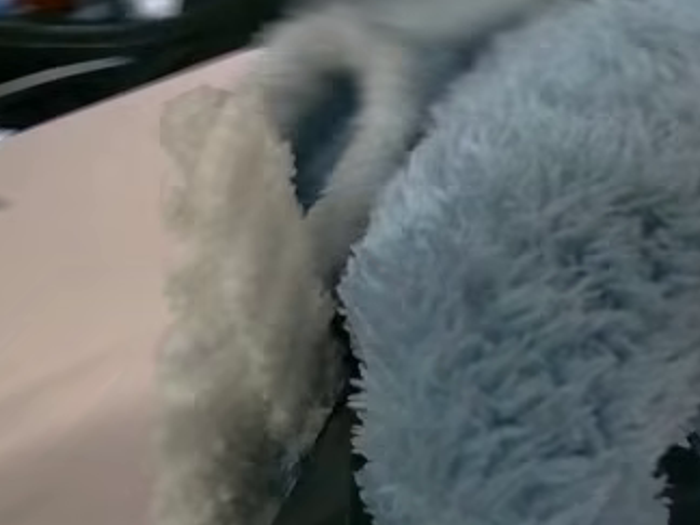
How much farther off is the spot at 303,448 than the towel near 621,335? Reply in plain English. Something like 22 mm.
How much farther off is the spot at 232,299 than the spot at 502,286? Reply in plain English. Something like 22 mm.
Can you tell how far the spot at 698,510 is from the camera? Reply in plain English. It's 62 mm away.
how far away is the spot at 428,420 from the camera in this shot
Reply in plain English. I'd say 63 mm.
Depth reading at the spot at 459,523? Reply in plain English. Estimated at 60 mm.
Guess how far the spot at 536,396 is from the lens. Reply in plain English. It's roughly 61 mm from the lens.
